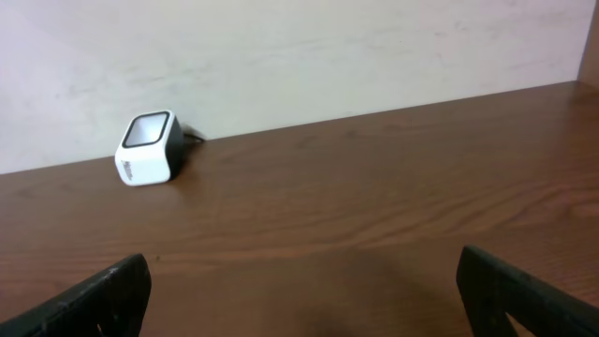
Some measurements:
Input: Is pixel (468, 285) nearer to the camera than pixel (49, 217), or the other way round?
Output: pixel (468, 285)
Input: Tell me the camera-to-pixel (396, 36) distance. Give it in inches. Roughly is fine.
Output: 21
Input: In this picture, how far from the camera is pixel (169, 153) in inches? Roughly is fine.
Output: 19
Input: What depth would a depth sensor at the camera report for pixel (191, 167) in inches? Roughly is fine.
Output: 21
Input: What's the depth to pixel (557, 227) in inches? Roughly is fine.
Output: 12
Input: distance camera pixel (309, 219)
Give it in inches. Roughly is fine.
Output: 14
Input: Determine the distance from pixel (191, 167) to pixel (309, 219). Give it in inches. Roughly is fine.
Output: 11
